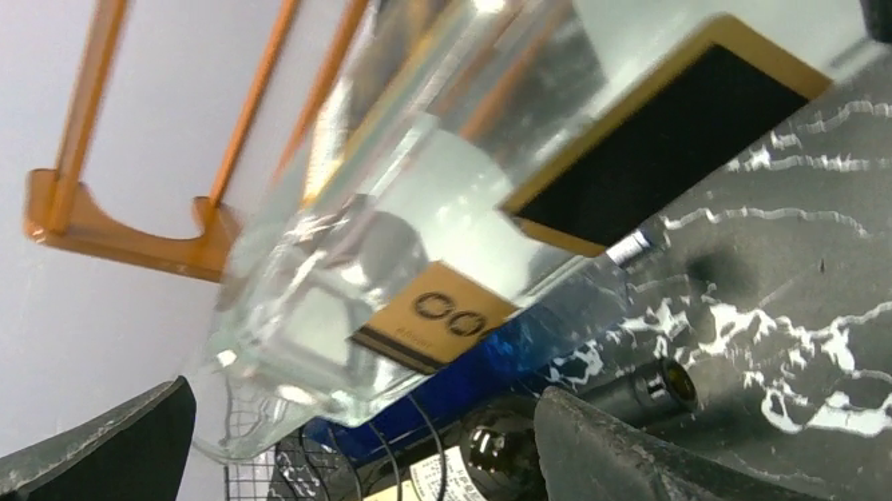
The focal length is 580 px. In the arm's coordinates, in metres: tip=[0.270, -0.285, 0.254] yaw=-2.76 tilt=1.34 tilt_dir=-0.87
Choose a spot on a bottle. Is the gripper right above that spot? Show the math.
Bottle: pixel (495, 481)
Spot straight below the gripper: (748, 448)
Gap right in the image ≈ -0.108 m
Gap up in the image ≈ -0.014 m
Image right, in the arm's axes = (cos(yaw), sin(yaw)) = (cos(-2.76), sin(-2.76)) = (-0.928, -0.372)
Image up, in the arm's axes = (-sin(yaw), cos(yaw)) = (0.372, -0.928)
Move = gap right × image right + gap up × image up = -0.108 × (-0.928, -0.372) + (-0.014) × (0.372, -0.928) = (0.095, 0.053) m
New position = tip + move = (0.270, -0.285) + (0.095, 0.053) = (0.365, -0.232) m
Length of the move = √(0.095² + 0.053²) = 0.109 m
Lined up (within 0.02 m)? 0.109 ≥ 0.02, so no
